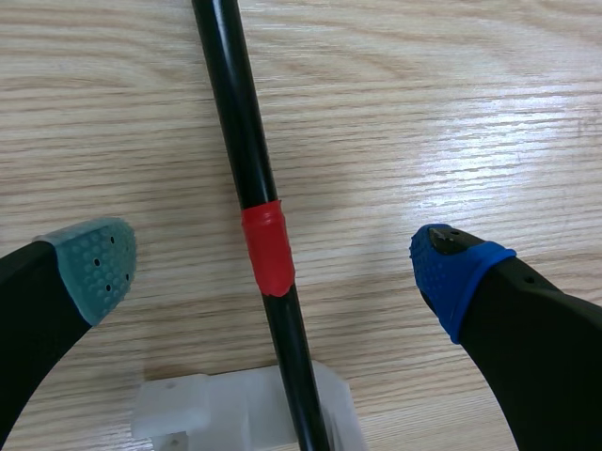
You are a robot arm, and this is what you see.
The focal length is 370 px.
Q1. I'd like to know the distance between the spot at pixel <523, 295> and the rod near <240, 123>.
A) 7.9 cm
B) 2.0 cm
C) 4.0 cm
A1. A

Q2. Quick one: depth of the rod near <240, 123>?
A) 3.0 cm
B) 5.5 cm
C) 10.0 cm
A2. C

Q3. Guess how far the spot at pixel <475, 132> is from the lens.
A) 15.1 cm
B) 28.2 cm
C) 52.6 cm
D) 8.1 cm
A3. A

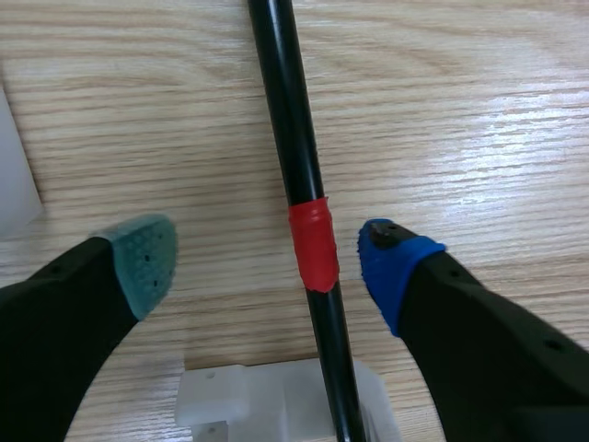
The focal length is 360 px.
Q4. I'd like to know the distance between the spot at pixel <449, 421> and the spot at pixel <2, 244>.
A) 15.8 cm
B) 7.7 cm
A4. A

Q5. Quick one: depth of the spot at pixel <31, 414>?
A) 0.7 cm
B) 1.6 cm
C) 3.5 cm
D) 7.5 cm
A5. D

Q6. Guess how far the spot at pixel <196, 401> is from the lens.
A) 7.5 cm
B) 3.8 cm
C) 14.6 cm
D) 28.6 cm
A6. C

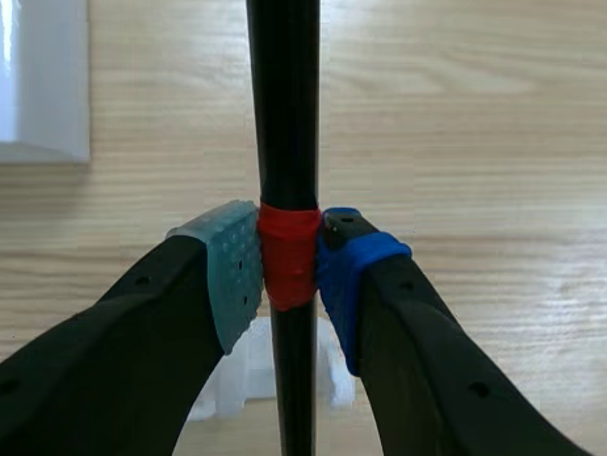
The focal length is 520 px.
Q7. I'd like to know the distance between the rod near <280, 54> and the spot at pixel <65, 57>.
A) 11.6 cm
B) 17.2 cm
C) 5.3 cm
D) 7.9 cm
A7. B

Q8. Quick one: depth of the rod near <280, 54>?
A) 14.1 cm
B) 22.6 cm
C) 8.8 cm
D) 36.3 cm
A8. C

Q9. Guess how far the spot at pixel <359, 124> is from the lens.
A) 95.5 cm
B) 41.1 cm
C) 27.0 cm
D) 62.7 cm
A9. C

